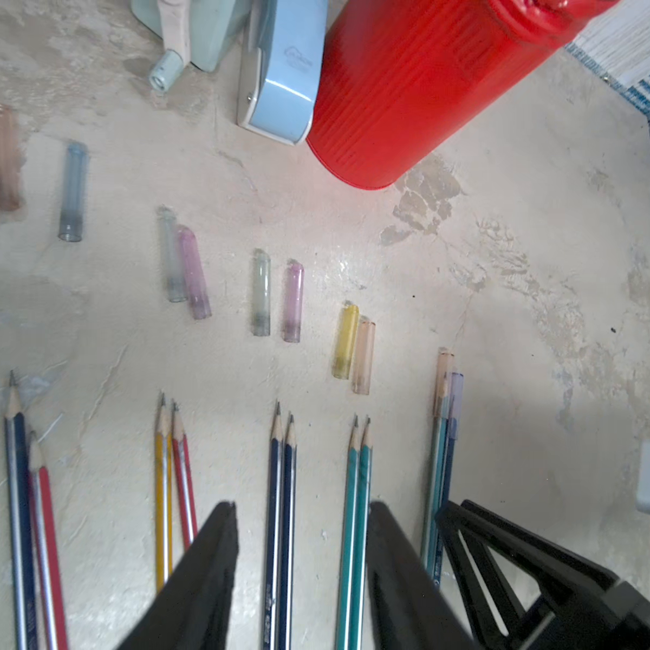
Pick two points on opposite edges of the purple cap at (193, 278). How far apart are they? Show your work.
Physical size ~ 5.1 cm
Edge pixels: (183, 226), (202, 318)
Size in the image = sqrt((202 - 183)**2 + (318 - 226)**2) = 94 px
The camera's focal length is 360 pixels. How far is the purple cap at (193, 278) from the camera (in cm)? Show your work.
Depth = focal length * physical size / size in the image = 360 * 5.1 / 94 = 19.5 cm
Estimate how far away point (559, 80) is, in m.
0.483
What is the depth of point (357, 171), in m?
0.262
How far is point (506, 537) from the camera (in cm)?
20.6
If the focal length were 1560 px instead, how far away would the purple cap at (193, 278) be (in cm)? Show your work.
Depth = focal length * physical size / size in the image = 1560 * 5.1 / 94 = 84.6 cm
